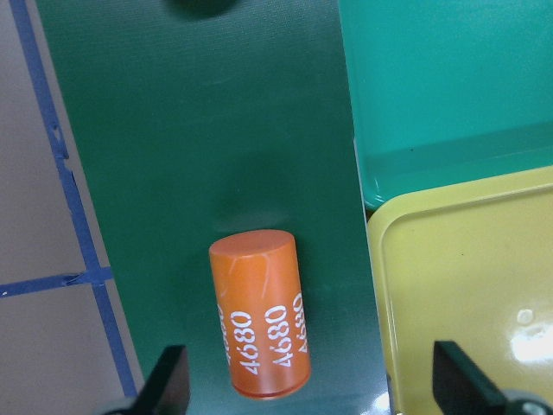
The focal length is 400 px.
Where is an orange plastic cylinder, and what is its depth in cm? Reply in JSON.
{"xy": [254, 263], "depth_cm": 18.8}
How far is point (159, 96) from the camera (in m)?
0.211
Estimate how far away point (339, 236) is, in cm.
23.5
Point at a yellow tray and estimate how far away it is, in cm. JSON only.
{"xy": [461, 252], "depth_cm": 31.8}
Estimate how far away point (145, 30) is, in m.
0.204
